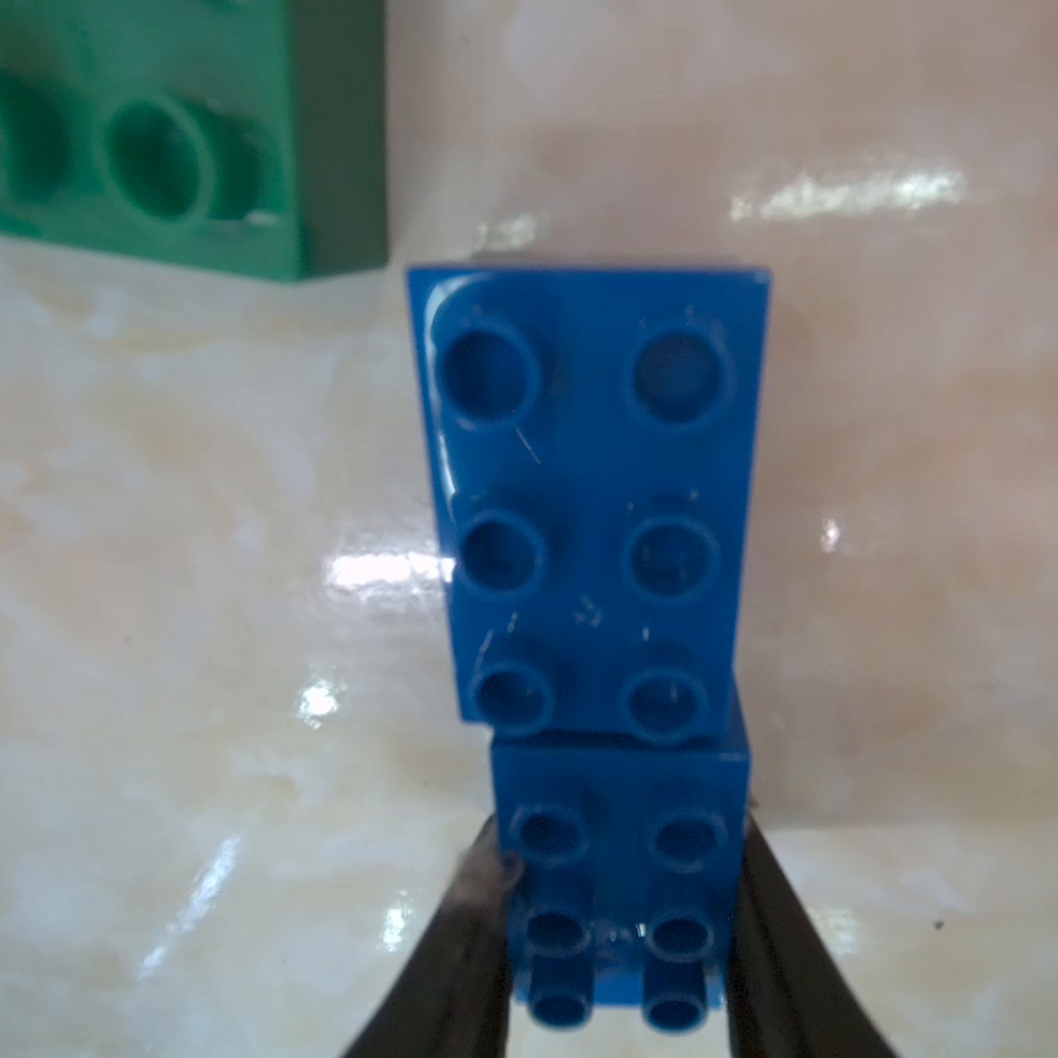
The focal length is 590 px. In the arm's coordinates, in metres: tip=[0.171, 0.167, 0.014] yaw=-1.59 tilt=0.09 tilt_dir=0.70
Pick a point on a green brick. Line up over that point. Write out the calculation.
Green brick: at (169, 130)
Spot straight below the gripper: (608, 858)
Offset right in the picture ≈ -0.036 m
Offset up in the picture ≈ 0.092 m
Picture right, in the arm's axes = (cos(yaw), sin(yaw)) = (cos(-1.59), sin(-1.59)) = (-0.019, -1.000)
Picture up, in the arm's axes = (-sin(yaw), cos(yaw)) = (1.000, -0.019)
Move = offset right × picture right + offset up × picture up = -0.036 × (-0.019, -1.000) + 0.092 × (1.000, -0.019) = (0.093, 0.034) m
Target = tip + move = (0.171, 0.167) + (0.093, 0.034) = (0.264, 0.201) m
Length of the move = √(0.093² + 0.034²) = 0.099 m
Already lined up (within 0.02 m)? 0.099 ≥ 0.02, so no
